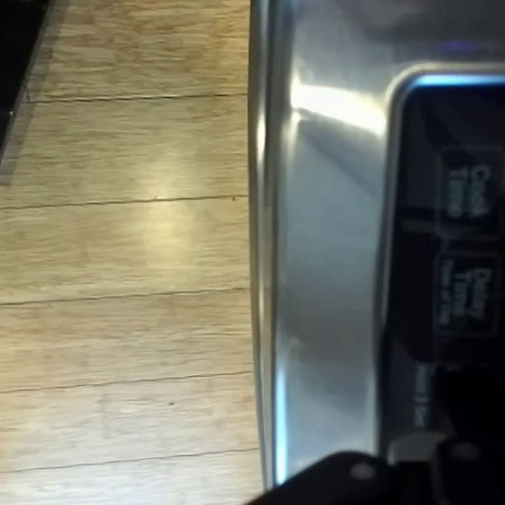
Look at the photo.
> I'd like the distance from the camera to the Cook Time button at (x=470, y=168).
Approximately 15.7 centimeters.
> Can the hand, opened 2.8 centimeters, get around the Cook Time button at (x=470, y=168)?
yep
